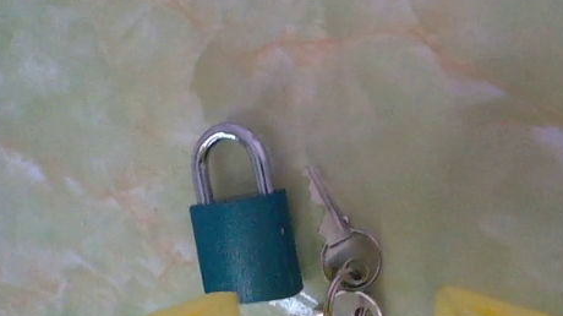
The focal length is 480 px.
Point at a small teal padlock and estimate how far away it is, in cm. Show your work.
Pixel: (244, 238)
Endpoints: (223, 124), (256, 301)
Span in pixels = sqrt((256 - 223)^2 + (301 - 124)^2) = 180 px
Actual span ≈ 4.3 cm
Depth = focal length * actual span / span in pixels = 480 * 4.3 / 180 = 11.5 cm
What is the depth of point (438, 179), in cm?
10.5
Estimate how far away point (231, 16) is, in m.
0.12
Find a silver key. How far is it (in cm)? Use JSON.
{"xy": [346, 241], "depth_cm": 11.2}
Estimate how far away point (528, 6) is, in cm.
9.7
